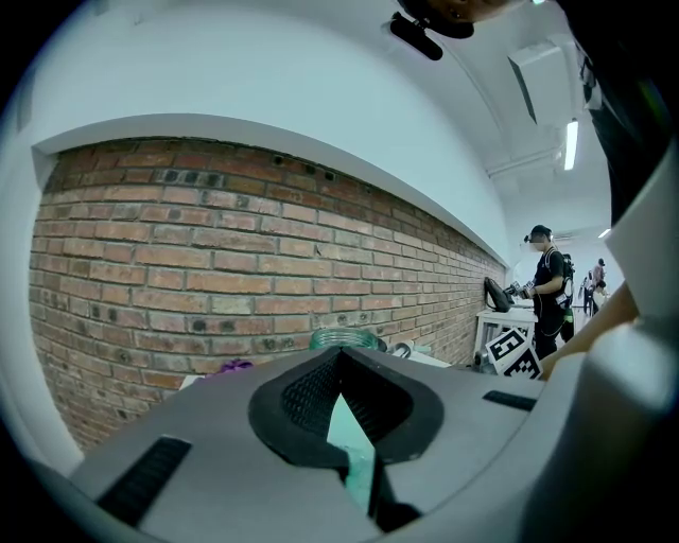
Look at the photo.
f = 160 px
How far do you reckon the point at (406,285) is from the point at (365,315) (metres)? 0.276 m
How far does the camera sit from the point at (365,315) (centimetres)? 59.5 cm
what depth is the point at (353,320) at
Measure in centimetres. 56.9 cm
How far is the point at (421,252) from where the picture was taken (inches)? 31.6 in
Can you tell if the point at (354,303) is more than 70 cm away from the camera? no
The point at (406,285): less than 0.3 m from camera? no
